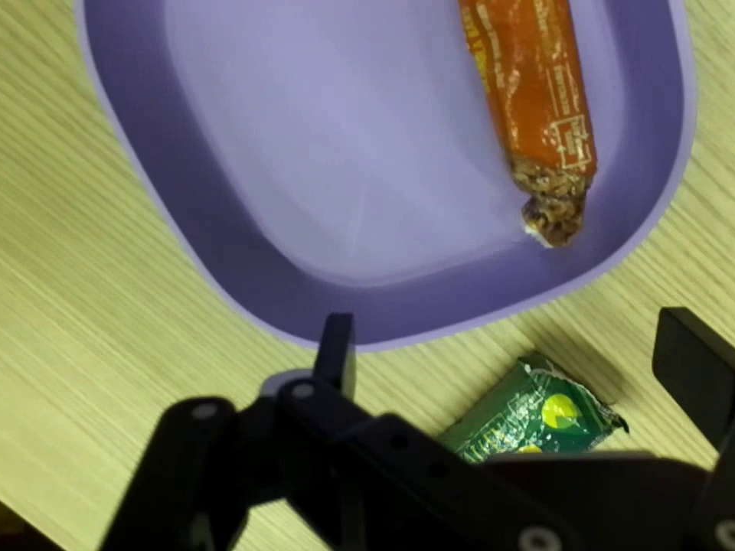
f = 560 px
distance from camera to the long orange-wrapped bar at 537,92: 6.8 in
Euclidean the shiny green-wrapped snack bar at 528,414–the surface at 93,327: 8.5 in
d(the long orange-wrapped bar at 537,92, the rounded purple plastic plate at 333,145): 3.2 in
